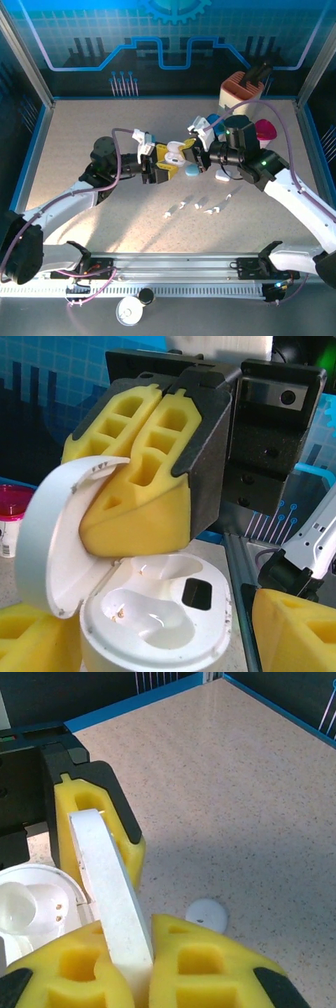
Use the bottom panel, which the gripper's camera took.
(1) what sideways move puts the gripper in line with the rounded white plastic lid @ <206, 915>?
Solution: Right 3.1 inches
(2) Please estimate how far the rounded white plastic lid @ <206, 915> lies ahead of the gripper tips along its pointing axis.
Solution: Roughly 8.8 inches
